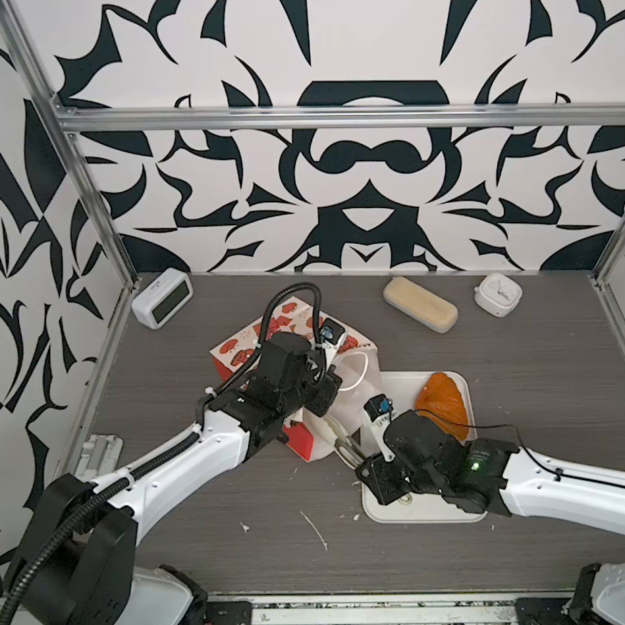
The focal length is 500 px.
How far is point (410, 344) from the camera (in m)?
1.122
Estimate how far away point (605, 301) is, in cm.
123.6
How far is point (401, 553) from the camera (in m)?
0.822
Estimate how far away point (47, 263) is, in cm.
96.1
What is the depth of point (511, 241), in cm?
121.1
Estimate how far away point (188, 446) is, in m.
0.530
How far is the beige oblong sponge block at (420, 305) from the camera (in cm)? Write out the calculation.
Edges: (385, 285), (455, 325)
Real span ≈ 18.9 cm
Span in the image = √((455 - 385)² + (325 - 285)²) = 81 px
Depth = focal length · real span / span in the image = 500 · 18.9 / 81 = 116.7 cm
